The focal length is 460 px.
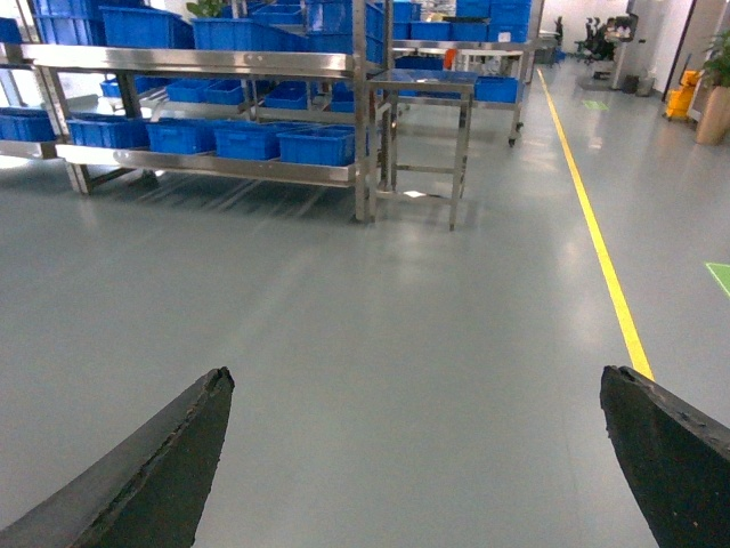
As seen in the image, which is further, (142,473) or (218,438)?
(218,438)

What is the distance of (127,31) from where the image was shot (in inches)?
96.05

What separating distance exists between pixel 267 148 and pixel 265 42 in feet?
1.755

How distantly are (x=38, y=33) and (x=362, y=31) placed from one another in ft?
6.301

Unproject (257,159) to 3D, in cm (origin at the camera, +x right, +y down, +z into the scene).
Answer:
(-64.4, -70.2, 255.0)

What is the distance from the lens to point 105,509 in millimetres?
63

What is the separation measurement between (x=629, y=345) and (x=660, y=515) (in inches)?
73.42

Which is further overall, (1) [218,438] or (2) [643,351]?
(2) [643,351]

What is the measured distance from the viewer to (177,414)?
0.081 metres

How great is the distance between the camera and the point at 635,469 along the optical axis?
0.088 meters

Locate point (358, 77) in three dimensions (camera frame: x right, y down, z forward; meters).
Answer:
(-0.071, -1.022, 2.246)

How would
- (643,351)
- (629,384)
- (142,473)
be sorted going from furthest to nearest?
(643,351) > (629,384) > (142,473)

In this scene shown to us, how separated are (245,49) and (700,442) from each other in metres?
2.611

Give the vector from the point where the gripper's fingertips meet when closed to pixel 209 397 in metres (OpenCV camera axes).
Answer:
(-0.040, -0.002, -0.014)

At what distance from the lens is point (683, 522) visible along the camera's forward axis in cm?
7.7

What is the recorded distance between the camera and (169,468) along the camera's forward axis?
0.075 m

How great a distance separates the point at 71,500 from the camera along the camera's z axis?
6.5cm

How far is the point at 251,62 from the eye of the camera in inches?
88.40

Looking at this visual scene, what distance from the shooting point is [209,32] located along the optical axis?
2297mm

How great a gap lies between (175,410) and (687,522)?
0.296 feet

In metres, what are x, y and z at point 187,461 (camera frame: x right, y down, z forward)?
(-0.033, 0.031, 0.081)

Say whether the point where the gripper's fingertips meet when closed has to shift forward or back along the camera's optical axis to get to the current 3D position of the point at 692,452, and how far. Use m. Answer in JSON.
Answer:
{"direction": "back", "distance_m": 0.026}

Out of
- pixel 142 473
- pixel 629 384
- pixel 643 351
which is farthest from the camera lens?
pixel 643 351

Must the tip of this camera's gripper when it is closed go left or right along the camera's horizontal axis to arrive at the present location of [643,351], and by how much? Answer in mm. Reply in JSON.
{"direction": "right", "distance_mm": 983}

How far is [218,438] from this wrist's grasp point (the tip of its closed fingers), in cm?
4.2

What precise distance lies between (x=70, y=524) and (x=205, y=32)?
2715 millimetres
